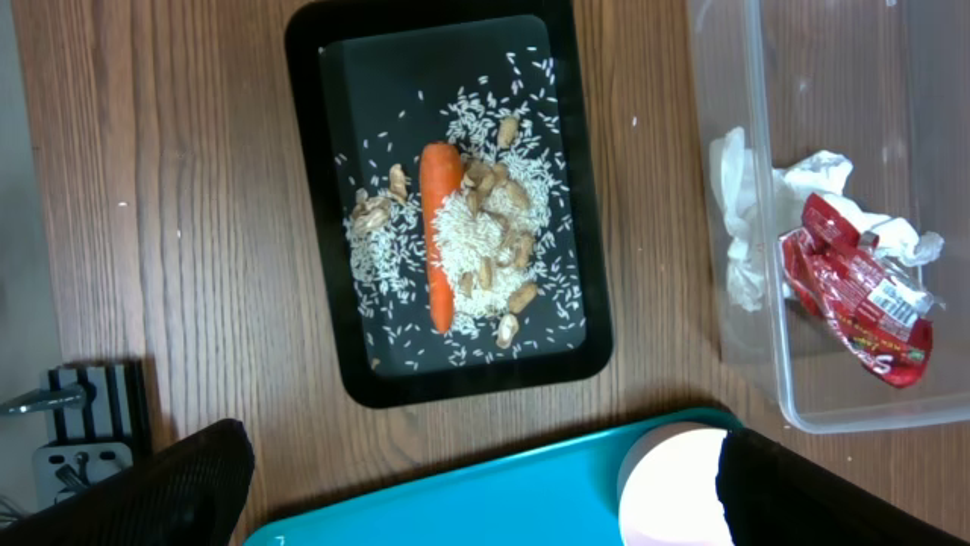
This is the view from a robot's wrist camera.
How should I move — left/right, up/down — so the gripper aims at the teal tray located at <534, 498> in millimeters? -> right by 37, down by 251
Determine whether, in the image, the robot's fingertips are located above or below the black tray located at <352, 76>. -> below
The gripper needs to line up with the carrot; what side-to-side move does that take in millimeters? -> left by 29
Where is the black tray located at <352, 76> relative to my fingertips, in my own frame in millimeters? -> left by 96, up by 45, forward by 306
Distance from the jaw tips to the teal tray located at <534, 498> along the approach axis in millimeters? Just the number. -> 195
